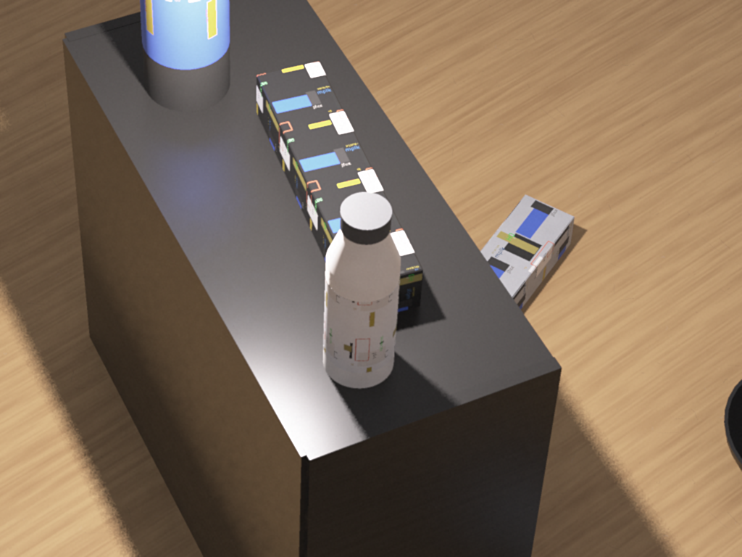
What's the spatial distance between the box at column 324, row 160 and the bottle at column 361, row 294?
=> Roughly 0.17 m.
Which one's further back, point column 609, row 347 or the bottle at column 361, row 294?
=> Point column 609, row 347.
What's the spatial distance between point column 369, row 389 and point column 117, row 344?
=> Roughly 0.41 m.
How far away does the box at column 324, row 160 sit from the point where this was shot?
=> Roughly 1.43 m.
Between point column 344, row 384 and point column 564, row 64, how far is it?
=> Roughly 0.76 m.
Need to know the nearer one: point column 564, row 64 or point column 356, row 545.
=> Point column 356, row 545.
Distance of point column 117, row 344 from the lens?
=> Roughly 1.70 m.
